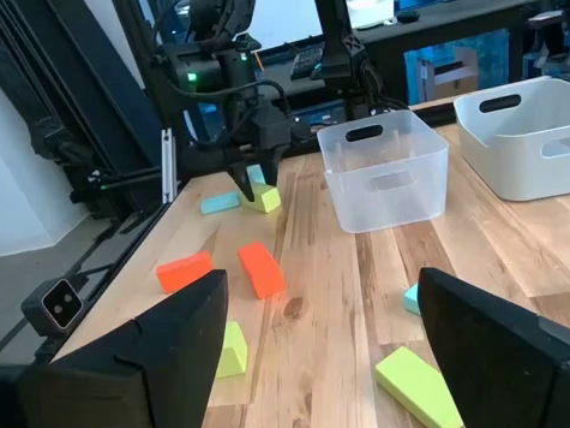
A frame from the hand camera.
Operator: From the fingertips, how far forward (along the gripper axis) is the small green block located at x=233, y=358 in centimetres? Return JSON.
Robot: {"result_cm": 15.6}
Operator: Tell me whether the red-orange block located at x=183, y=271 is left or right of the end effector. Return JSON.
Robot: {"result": "left"}
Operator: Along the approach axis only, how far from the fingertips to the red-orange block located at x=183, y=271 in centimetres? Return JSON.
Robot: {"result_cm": 29.4}
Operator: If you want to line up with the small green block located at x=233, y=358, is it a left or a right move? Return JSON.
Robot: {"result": "left"}
